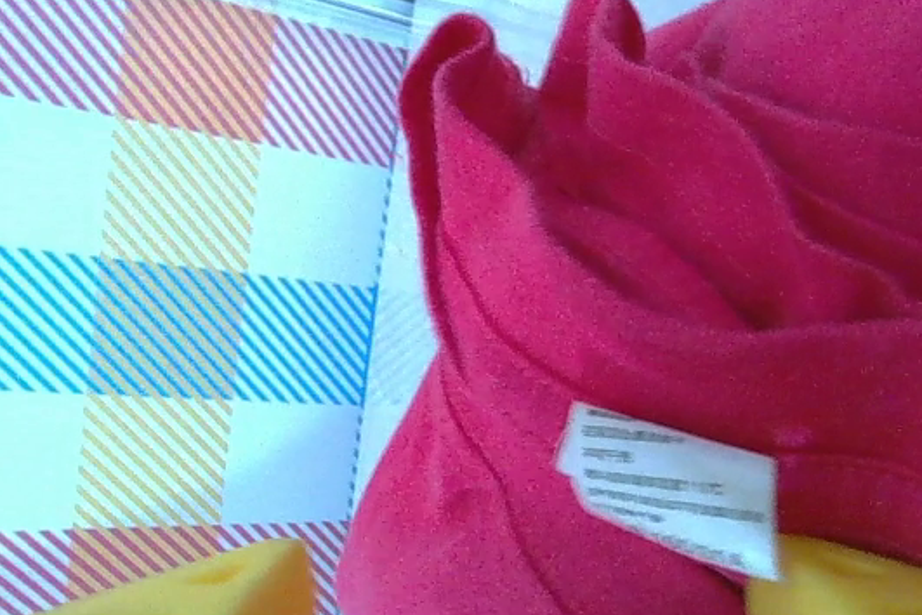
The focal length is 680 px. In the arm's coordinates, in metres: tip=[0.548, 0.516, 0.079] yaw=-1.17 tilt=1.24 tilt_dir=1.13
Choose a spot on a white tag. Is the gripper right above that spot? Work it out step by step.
White tag: at (671, 490)
Spot straight below the gripper: (565, 569)
Offset right in the picture: about 0.022 m
Offset up in the picture: about 0.009 m
Picture right, in the arm's axes = (cos(yaw), sin(yaw)) = (cos(-1.17), sin(-1.17)) = (0.390, -0.921)
Picture up, in the arm's axes = (-sin(yaw), cos(yaw)) = (0.921, 0.390)
Move = offset right * picture right + offset up * picture up = 0.022 * (0.390, -0.921) + 0.009 * (0.921, 0.390) = (0.017, -0.017) m
Goal = tip + move = (0.548, 0.516) + (0.017, -0.017) = (0.565, 0.499) m
Length of the move = sqrt(0.017^2 + (-0.017)^2) = 0.024 m
Lined up (within 0.02 m)? 0.024 >= 0.02, so no
